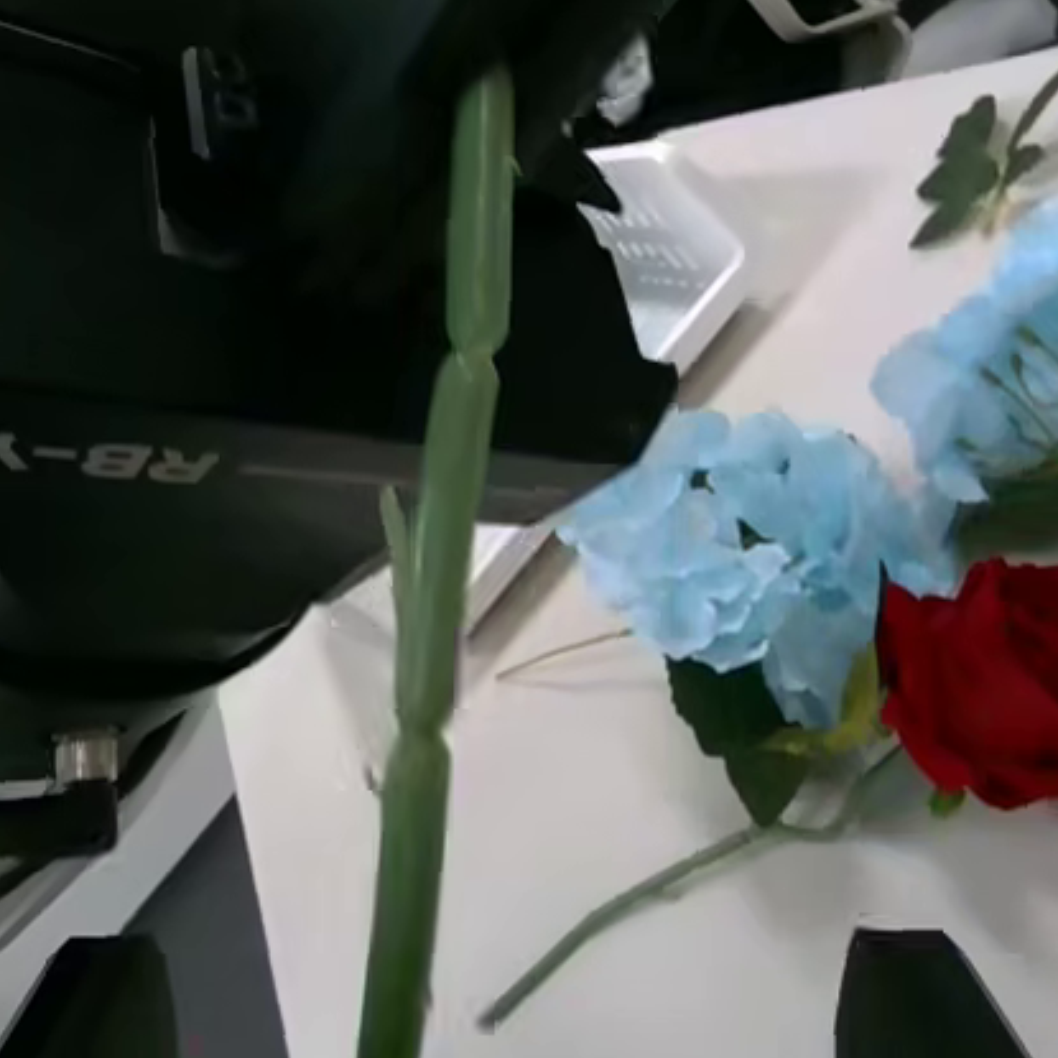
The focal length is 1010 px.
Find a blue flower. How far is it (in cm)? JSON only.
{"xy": [768, 541], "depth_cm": 41.2}
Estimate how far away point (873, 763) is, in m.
0.375
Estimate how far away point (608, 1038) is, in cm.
38.7
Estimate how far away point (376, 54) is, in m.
0.093
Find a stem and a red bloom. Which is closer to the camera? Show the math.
Stem: pixel (557, 648), depth ≈ 58.2 cm
Red bloom: pixel (1010, 687), depth ≈ 28.3 cm
Comparison: 28.3 < 58.2
Closer: red bloom
